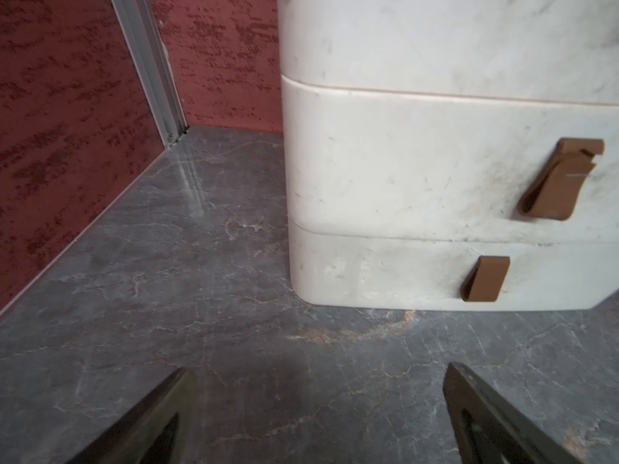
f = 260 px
The surface at (126, 144) appears at a camera distance of 38 centimetres.
Seen from the camera, the surface at (486, 393) lies at a depth of 7 centimetres.
From where the picture was taken, the surface at (491, 160) is about 12 centimetres away.
Of the pair the surface at (489, 422) and the surface at (339, 123), the one farther out is the surface at (339, 123).
The camera is separated from the surface at (48, 63) by 27 centimetres.
The surface at (48, 63) lies at a distance from the surface at (339, 123) of about 34 centimetres.
